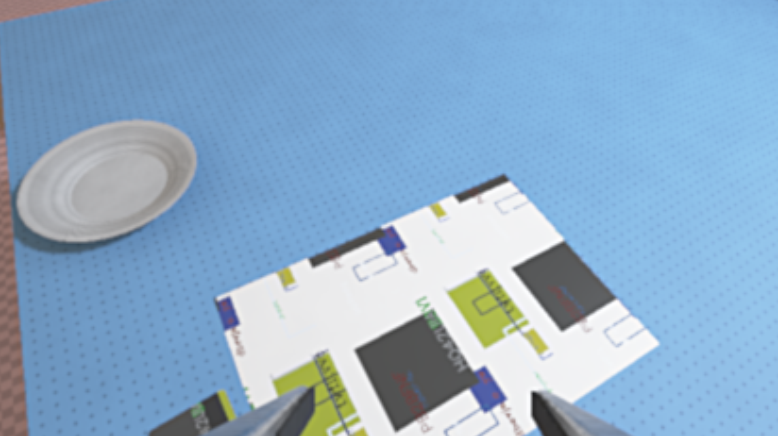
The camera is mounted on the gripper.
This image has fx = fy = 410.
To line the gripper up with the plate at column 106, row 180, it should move thirty-one centimetres to the left and eleven centimetres up.
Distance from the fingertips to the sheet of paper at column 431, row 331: eighteen centimetres.
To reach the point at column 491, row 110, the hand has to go right.
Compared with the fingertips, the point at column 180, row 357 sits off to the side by eighteen centimetres to the left.
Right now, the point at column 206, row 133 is forty-two centimetres from the gripper tips.
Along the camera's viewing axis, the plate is forty centimetres out.
